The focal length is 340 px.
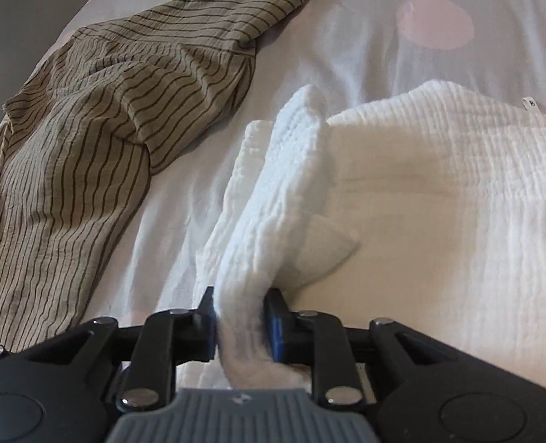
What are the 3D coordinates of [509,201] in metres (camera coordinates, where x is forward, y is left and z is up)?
(0.137, -0.114, 0.009)

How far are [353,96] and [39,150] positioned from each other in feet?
0.909

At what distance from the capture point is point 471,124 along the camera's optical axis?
14.0cm

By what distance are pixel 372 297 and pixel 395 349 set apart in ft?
0.229

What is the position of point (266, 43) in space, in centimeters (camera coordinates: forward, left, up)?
(26.2, 0.3, 15.0)

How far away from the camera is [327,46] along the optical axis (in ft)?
0.784

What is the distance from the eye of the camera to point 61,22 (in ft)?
3.316

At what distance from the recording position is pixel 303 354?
0.090m

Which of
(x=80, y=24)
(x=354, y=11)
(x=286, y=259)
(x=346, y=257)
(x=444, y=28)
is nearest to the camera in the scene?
(x=286, y=259)

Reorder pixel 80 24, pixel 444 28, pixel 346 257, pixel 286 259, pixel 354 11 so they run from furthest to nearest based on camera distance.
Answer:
pixel 80 24, pixel 354 11, pixel 444 28, pixel 346 257, pixel 286 259

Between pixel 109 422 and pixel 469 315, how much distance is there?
6.04 inches

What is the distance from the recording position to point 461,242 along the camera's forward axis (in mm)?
140

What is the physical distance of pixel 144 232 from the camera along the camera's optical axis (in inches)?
9.21

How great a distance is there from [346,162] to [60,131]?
0.244 meters

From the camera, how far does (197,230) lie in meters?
0.215

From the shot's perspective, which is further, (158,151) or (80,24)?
(80,24)

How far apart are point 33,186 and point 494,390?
1.155 feet

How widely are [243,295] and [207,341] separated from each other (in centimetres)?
2.8

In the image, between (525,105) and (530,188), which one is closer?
(530,188)

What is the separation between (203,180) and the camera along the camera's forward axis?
0.230 meters

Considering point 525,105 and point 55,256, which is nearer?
point 525,105

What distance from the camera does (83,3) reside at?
3.466 feet

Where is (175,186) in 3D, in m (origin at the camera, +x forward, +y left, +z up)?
(0.238, 0.069, 0.025)
